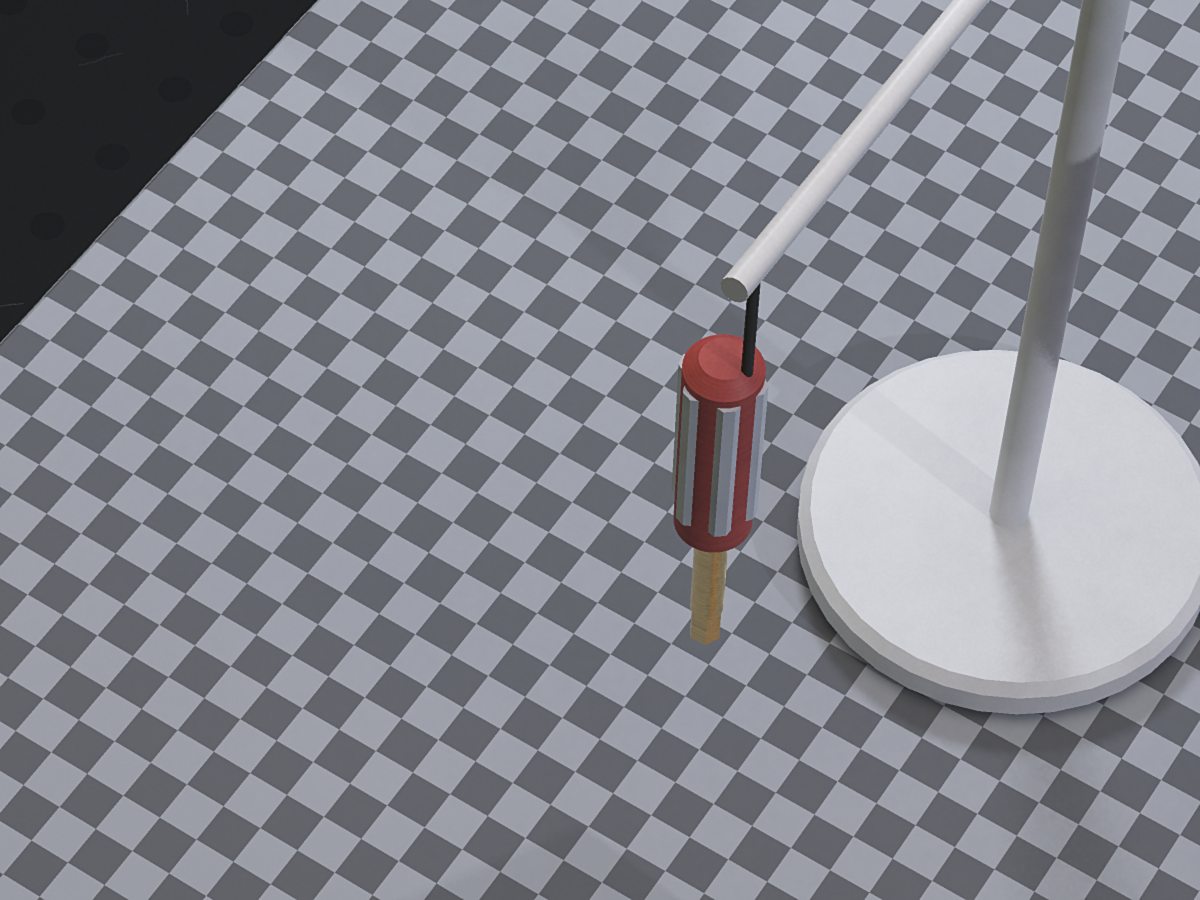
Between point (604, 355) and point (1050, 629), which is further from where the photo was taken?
point (604, 355)

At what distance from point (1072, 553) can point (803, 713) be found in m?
0.084

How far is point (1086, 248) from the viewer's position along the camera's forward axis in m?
1.057

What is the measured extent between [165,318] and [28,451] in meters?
0.057

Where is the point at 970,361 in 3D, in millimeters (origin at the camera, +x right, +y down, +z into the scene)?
(101, -24, 1017)

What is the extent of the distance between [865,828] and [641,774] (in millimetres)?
59

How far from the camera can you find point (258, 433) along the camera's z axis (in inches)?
40.01

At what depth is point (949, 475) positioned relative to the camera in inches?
39.17

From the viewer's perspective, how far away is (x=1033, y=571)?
978 mm

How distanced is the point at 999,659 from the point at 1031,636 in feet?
0.037

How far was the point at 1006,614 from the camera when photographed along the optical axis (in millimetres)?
970

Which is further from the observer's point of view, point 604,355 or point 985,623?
point 604,355

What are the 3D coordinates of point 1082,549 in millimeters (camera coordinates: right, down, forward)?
(128, 26, 982)

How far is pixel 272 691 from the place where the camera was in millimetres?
970

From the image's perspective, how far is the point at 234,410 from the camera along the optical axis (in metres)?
1.021

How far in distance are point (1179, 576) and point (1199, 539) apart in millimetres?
13

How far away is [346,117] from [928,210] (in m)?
0.171

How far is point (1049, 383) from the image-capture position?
3.061ft

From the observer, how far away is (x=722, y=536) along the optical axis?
723 millimetres

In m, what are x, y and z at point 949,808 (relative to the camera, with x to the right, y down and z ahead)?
(0.090, 0.092, 0.953)
